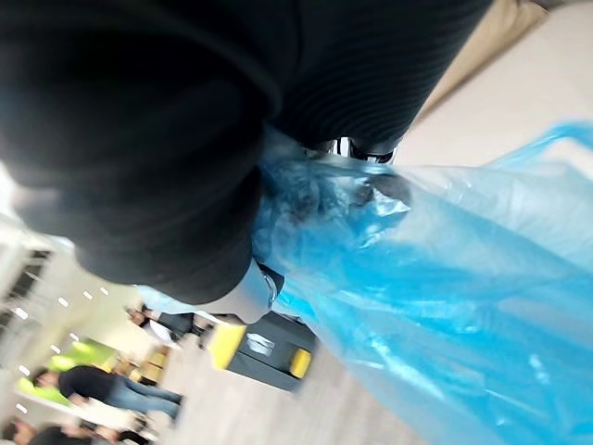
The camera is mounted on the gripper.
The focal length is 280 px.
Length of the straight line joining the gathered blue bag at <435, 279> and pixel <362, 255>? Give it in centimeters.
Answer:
3.3
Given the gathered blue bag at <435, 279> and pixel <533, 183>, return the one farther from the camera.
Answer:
pixel <533, 183>
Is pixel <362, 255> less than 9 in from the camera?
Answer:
yes
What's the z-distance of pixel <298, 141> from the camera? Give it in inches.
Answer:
3.2
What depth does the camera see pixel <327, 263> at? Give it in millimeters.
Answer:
94
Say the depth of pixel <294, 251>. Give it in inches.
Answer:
3.6
